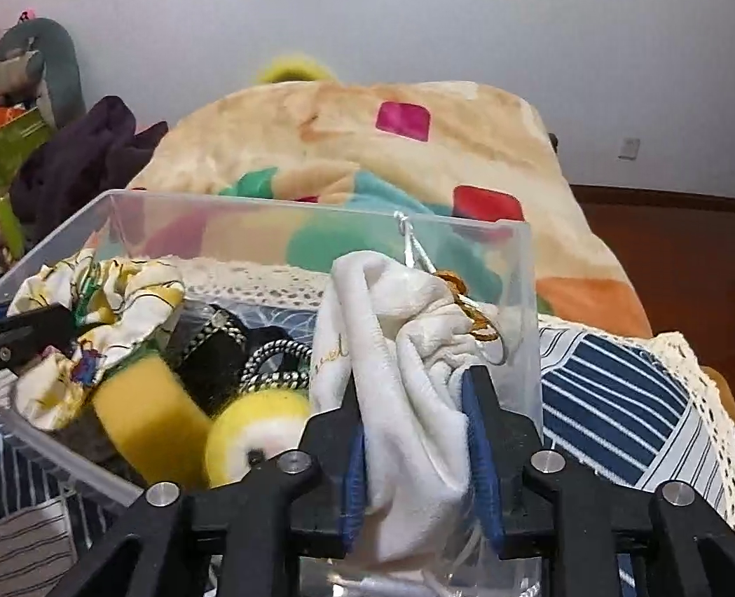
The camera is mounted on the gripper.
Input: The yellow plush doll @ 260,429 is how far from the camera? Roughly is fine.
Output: The camera depth at the yellow plush doll @ 260,429 is 13 centimeters.
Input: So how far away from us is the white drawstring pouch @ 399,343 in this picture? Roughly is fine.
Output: The camera depth at the white drawstring pouch @ 399,343 is 12 centimeters.
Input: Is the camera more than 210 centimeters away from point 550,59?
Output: no
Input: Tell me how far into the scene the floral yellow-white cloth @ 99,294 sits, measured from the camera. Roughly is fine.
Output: The range from the camera to the floral yellow-white cloth @ 99,294 is 16 centimeters.
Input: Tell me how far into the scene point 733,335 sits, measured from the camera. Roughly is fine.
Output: Point 733,335 appears at a camera distance of 98 centimeters.
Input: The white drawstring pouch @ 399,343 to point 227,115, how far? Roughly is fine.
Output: The white drawstring pouch @ 399,343 and point 227,115 sit about 70 centimeters from each other.
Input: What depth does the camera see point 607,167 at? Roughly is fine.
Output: The camera is separated from point 607,167 by 147 centimeters.
